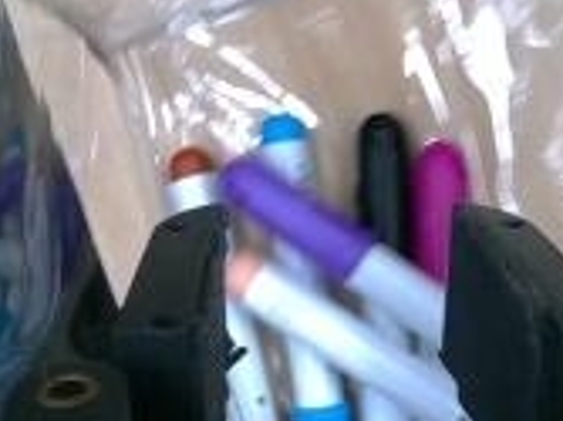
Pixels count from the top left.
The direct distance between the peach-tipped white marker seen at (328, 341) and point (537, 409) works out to 14.3 cm.
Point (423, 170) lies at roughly 21.9 cm from the camera.
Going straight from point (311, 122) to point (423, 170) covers 4.0 cm.
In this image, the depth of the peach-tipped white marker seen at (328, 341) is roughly 21.6 cm.
